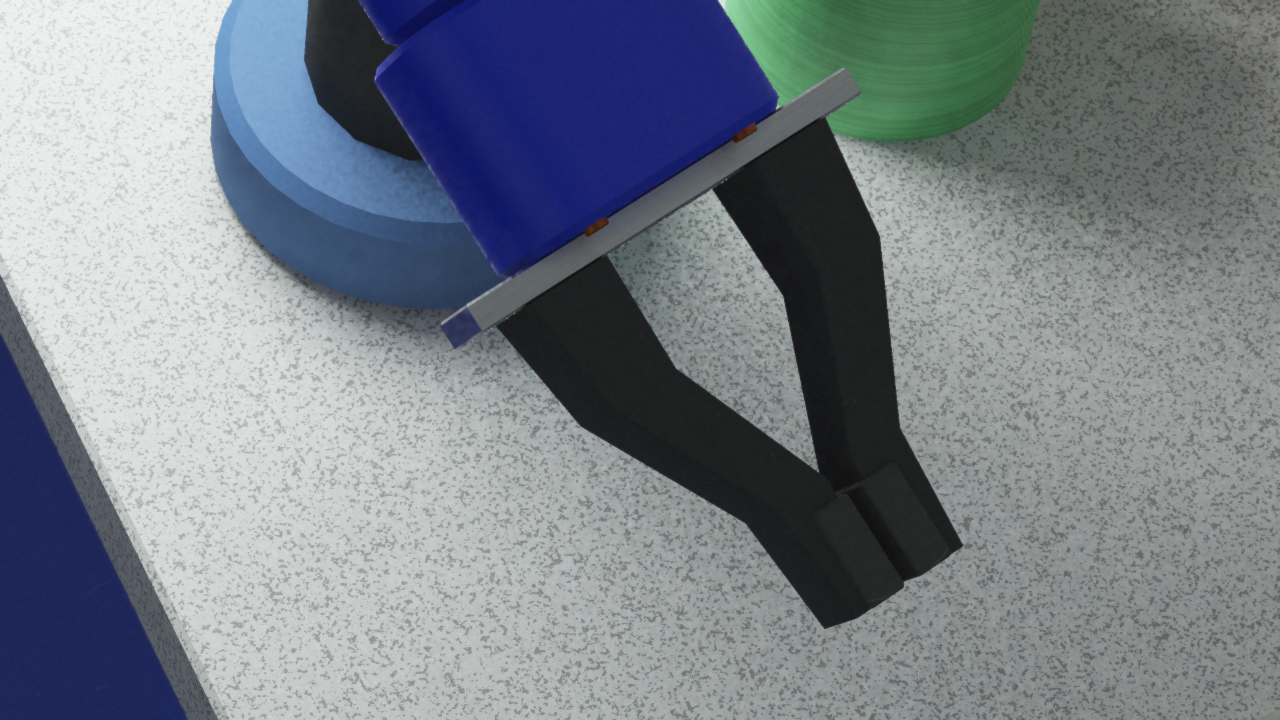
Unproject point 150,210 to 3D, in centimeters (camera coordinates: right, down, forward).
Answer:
(-12.6, -3.9, 114.2)

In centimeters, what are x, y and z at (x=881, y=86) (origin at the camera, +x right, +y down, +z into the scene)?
(6.3, -7.2, 116.3)

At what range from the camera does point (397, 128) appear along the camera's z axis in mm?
1108

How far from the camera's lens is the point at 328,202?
110.7 cm

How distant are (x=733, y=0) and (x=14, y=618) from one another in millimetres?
900

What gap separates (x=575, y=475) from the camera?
1108 mm

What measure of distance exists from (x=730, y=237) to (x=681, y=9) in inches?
13.98

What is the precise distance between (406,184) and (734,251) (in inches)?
3.75

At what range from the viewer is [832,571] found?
80.7cm

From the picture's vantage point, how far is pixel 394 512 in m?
1.095

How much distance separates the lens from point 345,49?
1.097 metres

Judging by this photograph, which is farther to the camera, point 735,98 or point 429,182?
point 429,182

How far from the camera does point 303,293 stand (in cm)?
113.2

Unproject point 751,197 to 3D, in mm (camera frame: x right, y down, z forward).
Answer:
(21, -30, 821)

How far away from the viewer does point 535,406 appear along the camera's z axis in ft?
3.671

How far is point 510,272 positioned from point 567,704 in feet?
0.895

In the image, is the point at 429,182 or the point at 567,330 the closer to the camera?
the point at 567,330

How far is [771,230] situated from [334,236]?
1.006ft

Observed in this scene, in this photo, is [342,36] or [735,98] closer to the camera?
[735,98]

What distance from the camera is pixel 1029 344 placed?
1147 mm

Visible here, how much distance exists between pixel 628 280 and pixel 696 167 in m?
0.334
